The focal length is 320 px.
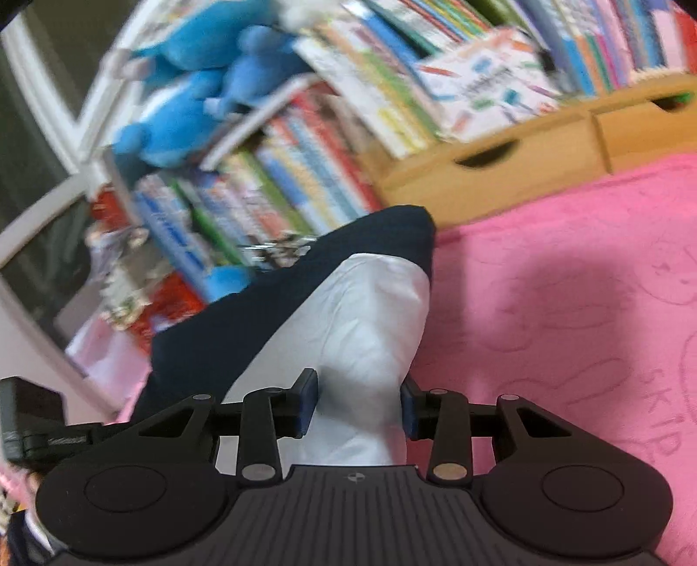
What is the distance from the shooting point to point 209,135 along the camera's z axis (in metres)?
0.380

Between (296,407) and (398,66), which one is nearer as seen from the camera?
(296,407)

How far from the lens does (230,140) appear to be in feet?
1.215

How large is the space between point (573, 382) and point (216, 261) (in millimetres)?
484

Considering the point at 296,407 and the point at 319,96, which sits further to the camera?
the point at 319,96

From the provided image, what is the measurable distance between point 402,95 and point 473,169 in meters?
0.126

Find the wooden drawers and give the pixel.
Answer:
(500, 173)

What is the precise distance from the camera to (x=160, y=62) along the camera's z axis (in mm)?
295

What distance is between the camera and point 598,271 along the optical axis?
0.195 metres

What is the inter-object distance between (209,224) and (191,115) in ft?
0.552

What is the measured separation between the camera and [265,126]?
35.9cm

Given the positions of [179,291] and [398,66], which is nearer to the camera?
[398,66]

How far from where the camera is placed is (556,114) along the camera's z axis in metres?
0.231

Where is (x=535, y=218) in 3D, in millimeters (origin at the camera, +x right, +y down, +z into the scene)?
(172, -78, 277)

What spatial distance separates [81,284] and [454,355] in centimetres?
87.8

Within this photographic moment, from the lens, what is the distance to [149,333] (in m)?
0.638

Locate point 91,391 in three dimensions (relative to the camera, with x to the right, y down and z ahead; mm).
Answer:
(-632, 221, 566)

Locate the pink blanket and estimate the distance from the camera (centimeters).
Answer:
(566, 314), 19.2 centimeters

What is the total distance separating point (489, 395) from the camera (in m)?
0.186
